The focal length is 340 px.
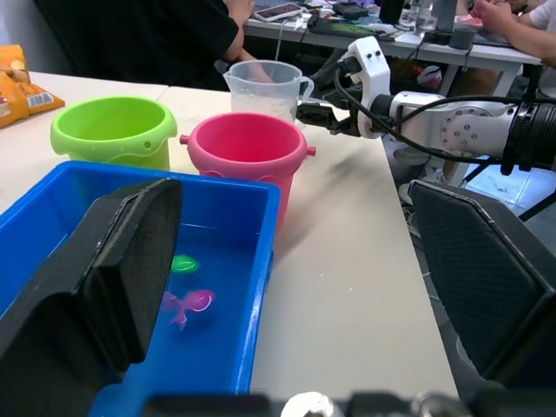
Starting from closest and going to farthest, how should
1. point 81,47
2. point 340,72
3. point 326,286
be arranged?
point 326,286, point 340,72, point 81,47

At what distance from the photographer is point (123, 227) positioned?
2.50 inches

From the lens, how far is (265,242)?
0.239 metres

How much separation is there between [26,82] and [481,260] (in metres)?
0.668

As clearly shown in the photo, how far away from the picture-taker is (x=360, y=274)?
33.0cm

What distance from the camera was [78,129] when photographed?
14.08 inches

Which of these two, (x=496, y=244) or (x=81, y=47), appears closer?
(x=496, y=244)

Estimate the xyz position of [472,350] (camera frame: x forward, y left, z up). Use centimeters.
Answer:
(7.2, -4.2, -3.1)

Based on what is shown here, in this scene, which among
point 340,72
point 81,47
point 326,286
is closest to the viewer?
point 326,286

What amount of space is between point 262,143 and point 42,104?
0.406 m

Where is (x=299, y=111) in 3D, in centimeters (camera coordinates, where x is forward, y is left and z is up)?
(50.2, -3.4, 13.8)

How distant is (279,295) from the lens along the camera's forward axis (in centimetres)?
29.9

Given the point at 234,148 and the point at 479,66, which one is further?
the point at 479,66

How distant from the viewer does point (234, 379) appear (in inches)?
6.56

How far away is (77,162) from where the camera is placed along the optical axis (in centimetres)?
30.1

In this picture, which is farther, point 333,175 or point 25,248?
point 333,175

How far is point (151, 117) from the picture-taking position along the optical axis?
0.385m

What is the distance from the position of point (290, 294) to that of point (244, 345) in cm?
12.5

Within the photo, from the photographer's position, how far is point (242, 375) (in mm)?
168

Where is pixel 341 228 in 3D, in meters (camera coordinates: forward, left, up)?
(0.379, -0.073, -0.025)

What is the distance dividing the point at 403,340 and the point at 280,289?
110 mm

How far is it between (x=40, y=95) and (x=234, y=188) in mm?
451
